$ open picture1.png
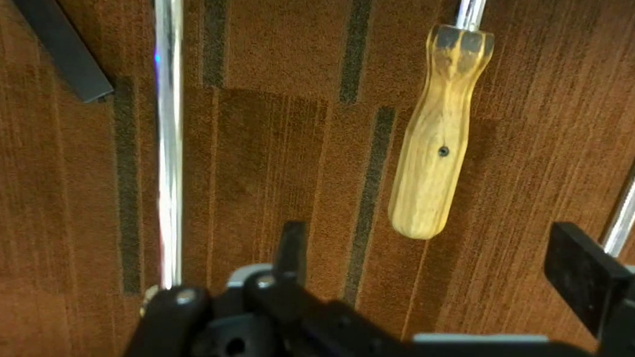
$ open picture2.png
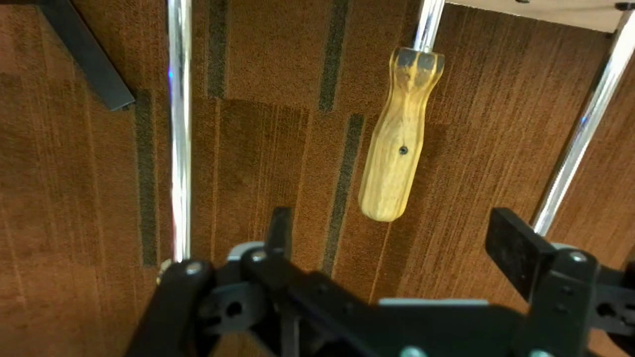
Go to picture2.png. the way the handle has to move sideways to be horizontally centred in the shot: left.
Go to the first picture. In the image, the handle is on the right.
